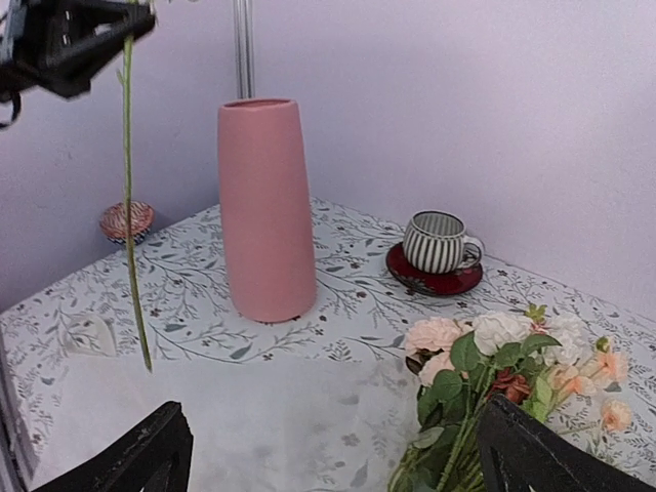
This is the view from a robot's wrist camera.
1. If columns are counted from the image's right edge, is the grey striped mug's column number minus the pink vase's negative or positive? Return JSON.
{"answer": "negative"}
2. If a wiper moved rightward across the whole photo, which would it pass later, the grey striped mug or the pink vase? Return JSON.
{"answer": "the grey striped mug"}
